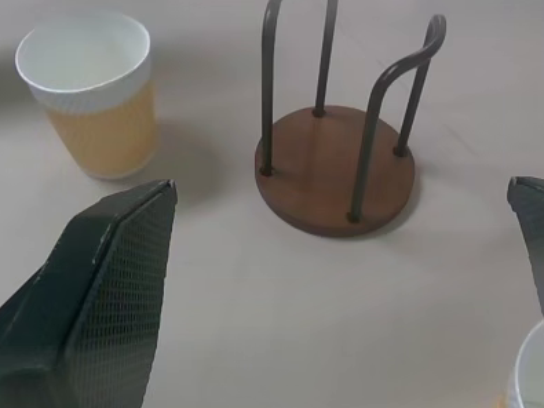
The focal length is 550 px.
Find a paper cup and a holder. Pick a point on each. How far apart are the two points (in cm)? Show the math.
Paper cup: at (83, 62), depth ~ 33.0 cm
Holder: at (324, 142), depth ~ 36.8 cm
Difference in the image plane ~ 15.6 cm
Depth difference = 36.8 - 33.0 = 3.8 cm
Straight-line distance = sqrt(difference in the image plane**2 + depth difference**2) = sqrt(15.6**2 + 3.8**2) = 16.1 cm
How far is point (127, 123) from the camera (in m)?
0.323
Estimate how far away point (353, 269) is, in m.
0.311
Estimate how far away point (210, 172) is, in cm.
35.4
